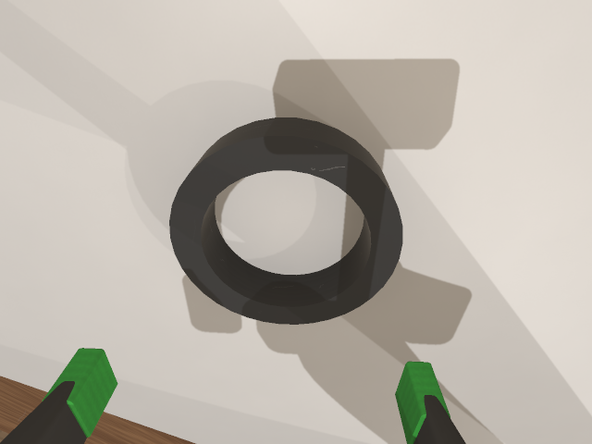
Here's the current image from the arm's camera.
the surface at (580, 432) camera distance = 26.9 centimetres.
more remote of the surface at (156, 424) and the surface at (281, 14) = The surface at (156, 424).
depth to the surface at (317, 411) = 26.8 centimetres.
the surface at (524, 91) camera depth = 12.7 centimetres.
